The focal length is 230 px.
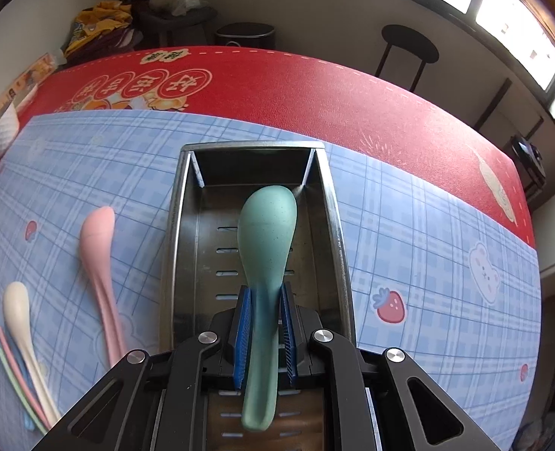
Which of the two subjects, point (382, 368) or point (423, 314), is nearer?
point (382, 368)

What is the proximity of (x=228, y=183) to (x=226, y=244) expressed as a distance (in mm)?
48

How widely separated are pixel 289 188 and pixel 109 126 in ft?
0.753

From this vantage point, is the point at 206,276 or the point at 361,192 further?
the point at 361,192

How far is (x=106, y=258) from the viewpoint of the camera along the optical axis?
131 millimetres

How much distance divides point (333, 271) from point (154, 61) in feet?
1.384

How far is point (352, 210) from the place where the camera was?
0.178m

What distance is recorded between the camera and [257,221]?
12.4cm

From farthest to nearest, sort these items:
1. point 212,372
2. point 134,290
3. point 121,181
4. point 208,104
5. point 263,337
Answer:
point 208,104 → point 121,181 → point 134,290 → point 263,337 → point 212,372

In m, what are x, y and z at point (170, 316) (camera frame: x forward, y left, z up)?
(0.097, 0.051, -0.043)

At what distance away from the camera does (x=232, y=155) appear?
150 mm

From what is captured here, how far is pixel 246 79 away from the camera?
0.253m

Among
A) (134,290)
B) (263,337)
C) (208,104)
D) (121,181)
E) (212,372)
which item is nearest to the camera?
(212,372)

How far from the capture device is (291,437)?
102mm

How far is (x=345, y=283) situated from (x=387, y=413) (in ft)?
0.227

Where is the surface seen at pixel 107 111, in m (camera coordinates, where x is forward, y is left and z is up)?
(0.220, 0.221, 0.156)

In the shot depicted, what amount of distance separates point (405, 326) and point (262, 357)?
0.108 meters

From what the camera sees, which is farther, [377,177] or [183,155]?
[377,177]

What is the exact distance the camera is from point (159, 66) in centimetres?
27.4

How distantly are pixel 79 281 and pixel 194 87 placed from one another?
25.0cm

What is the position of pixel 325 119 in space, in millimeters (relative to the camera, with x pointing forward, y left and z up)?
(225, -52, 112)

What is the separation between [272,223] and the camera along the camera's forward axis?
0.123 meters

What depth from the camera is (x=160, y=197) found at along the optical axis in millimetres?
169
